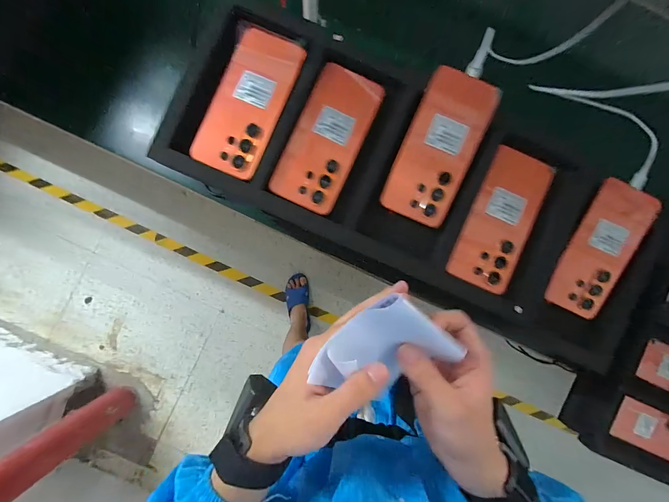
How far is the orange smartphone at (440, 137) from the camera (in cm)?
35.8
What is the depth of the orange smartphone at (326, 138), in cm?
36.5
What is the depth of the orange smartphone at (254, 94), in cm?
35.9
